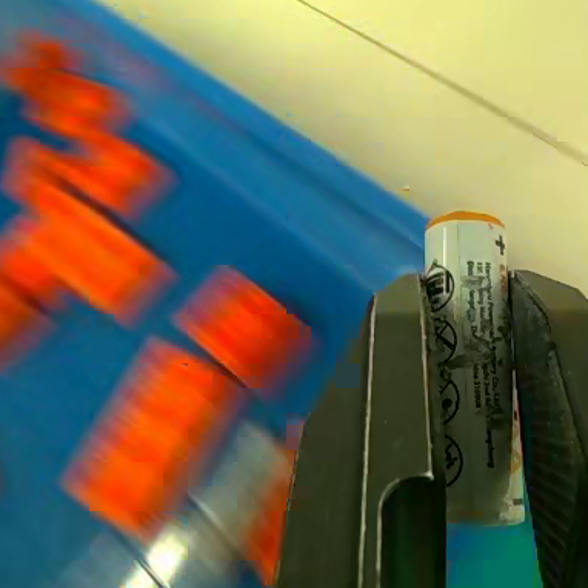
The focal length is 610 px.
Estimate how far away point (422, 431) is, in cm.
6.1
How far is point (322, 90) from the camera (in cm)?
29.7
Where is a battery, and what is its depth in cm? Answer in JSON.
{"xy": [471, 367], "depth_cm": 8.9}
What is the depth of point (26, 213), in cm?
26.9
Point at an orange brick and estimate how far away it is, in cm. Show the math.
Pixel: (233, 317)
Edge pixels: (218, 359), (271, 297)
Size in the image = √((271 − 218)² + (359 − 297)²) = 82 px
Actual size ≈ 3.0 cm
Depth = focal length × actual size ÷ size in the image = 610 × 3.0 ÷ 82 = 22.3 cm
